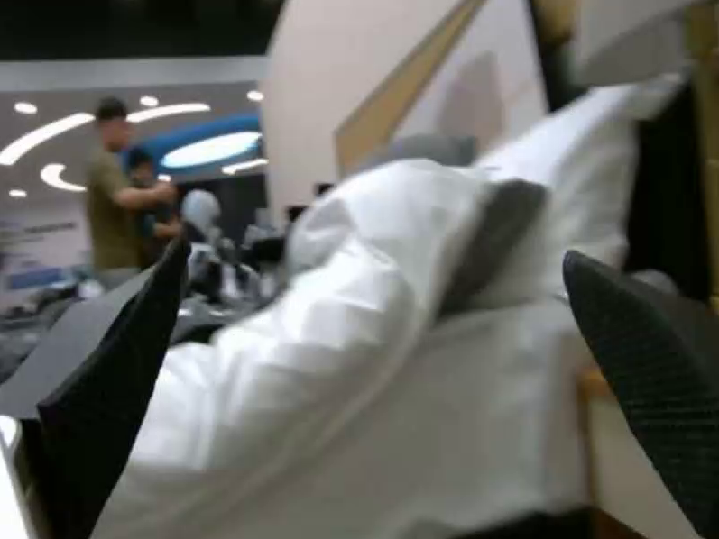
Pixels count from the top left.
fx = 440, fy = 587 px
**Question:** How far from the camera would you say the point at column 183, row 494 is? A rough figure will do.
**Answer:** 42 centimetres

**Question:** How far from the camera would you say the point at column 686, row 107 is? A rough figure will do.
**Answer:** 69 centimetres

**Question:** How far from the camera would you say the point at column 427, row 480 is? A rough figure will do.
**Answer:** 53 centimetres

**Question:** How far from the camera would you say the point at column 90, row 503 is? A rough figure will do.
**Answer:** 8 centimetres

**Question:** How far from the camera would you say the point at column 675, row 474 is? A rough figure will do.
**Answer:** 8 centimetres

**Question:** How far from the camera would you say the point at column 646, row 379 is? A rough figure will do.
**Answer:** 9 centimetres

